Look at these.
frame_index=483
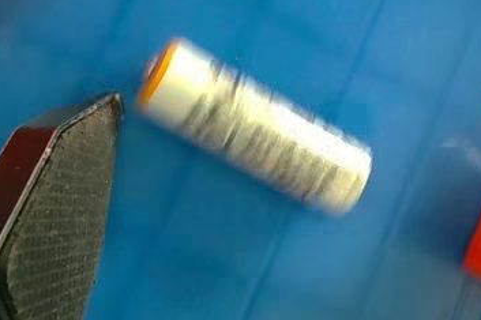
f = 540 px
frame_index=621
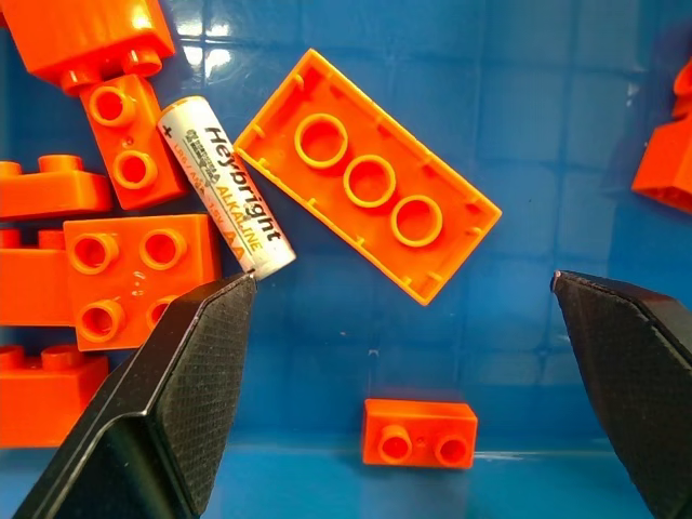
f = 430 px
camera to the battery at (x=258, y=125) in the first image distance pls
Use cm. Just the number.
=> 10.5
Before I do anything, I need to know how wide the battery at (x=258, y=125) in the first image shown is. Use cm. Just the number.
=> 1.7
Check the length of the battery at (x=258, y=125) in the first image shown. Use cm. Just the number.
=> 5.2
